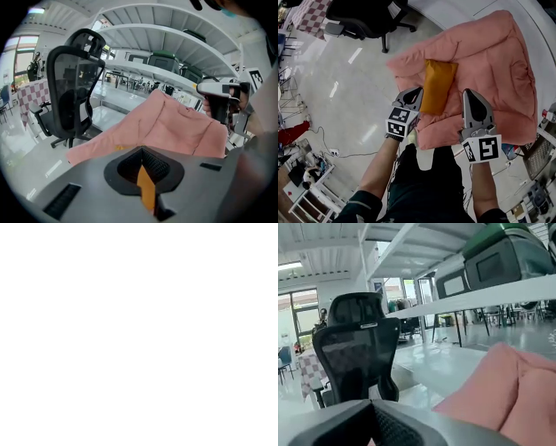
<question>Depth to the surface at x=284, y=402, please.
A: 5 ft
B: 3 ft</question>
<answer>A</answer>
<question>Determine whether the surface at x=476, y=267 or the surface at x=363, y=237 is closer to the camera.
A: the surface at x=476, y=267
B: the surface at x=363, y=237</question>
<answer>A</answer>
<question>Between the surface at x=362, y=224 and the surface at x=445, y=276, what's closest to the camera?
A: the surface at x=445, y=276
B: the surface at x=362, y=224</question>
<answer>A</answer>
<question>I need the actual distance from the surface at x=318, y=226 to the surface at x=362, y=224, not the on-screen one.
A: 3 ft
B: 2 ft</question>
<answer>A</answer>
